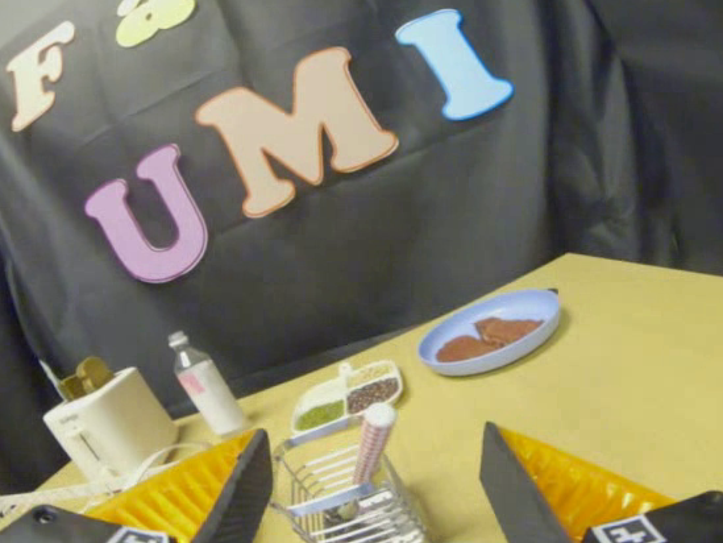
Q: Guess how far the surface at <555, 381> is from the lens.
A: 0.40 metres.
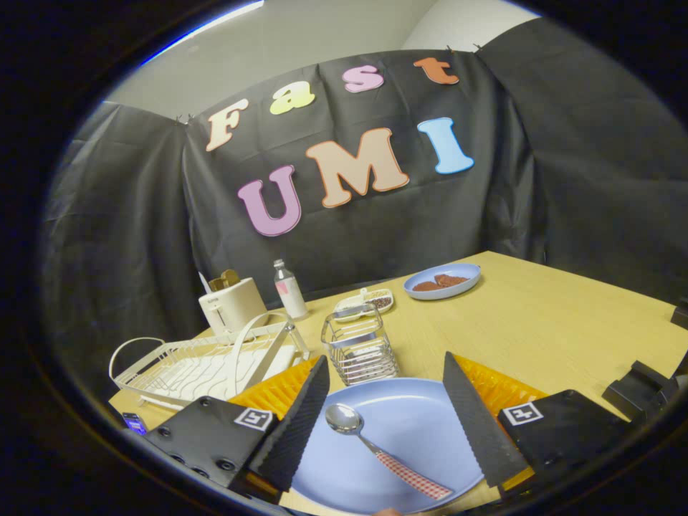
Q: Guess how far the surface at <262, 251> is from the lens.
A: 1.04 metres.
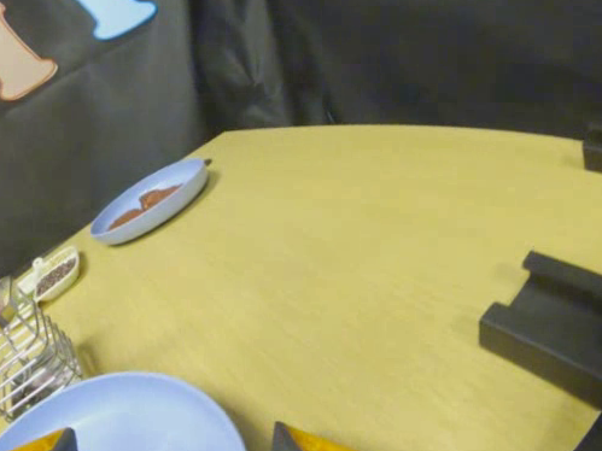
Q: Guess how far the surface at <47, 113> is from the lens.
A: 0.74 metres.
